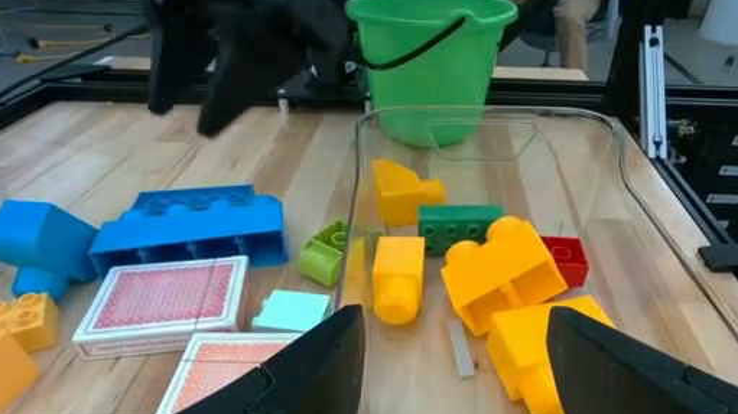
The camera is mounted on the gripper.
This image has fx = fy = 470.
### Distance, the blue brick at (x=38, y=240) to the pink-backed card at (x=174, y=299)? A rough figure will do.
9 centimeters

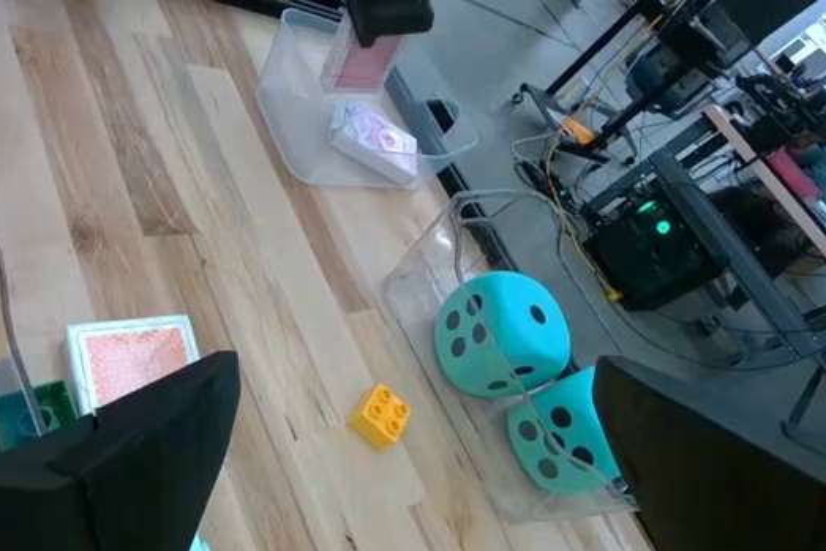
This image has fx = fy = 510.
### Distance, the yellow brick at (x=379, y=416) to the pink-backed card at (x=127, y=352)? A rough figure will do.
17 centimeters

